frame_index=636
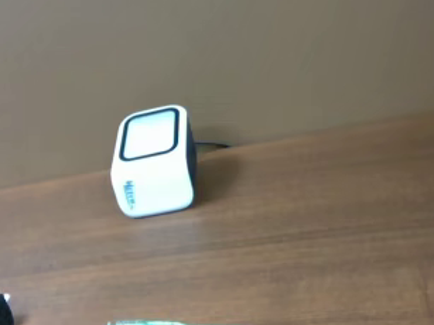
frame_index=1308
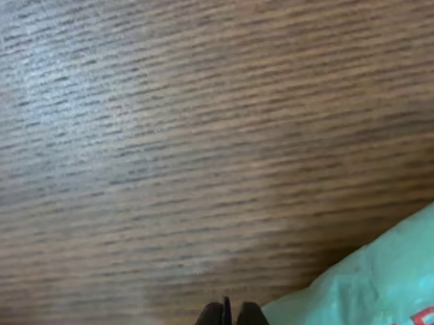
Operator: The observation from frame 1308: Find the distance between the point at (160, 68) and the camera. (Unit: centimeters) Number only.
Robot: 11.4
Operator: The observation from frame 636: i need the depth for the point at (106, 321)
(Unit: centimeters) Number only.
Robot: 39.0
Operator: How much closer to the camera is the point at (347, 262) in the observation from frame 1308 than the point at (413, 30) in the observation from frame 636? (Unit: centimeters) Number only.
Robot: 44.5
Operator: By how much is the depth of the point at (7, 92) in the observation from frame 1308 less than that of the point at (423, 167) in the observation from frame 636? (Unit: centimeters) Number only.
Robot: 34.7
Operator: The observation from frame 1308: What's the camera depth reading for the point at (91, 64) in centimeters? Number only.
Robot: 11.8
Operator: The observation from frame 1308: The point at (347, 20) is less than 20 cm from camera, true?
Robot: Yes.
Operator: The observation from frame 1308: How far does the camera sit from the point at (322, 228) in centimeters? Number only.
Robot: 11.4
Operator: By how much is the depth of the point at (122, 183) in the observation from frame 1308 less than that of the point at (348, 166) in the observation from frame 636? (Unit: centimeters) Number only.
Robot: 39.2
